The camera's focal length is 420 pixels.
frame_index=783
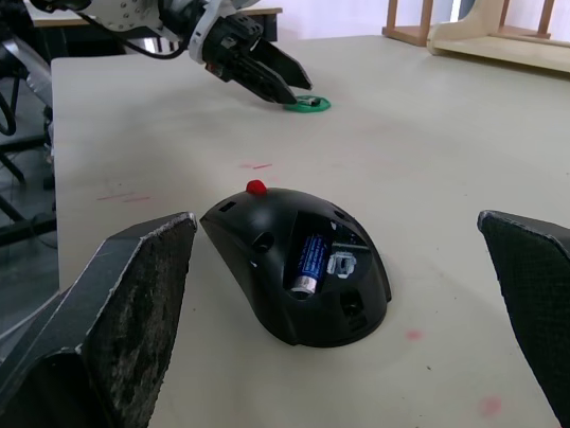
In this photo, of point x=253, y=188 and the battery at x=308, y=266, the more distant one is point x=253, y=188.
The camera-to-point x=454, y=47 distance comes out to 61.4 cm.
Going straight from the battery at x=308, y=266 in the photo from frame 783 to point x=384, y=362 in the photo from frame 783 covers 4.7 cm.
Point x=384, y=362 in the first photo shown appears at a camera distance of 15.6 cm.
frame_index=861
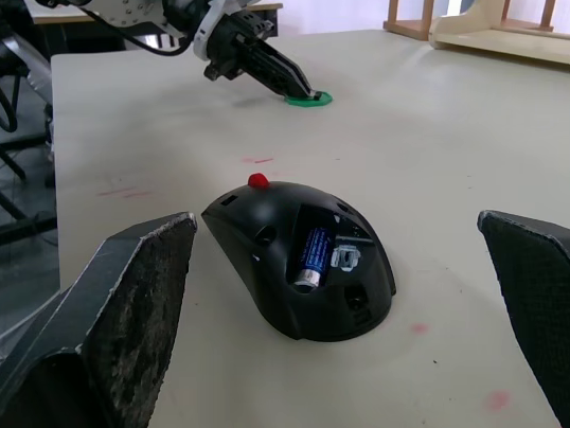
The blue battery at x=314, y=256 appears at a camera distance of 17.4 cm.
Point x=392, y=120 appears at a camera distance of 36.9 cm.
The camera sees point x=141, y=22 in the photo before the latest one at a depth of 40.6 cm.
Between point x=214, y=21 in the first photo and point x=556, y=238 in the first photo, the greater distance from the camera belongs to point x=214, y=21 in the first photo.
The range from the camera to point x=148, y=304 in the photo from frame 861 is 7.4 cm.
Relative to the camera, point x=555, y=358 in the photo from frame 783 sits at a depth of 7.4 cm.
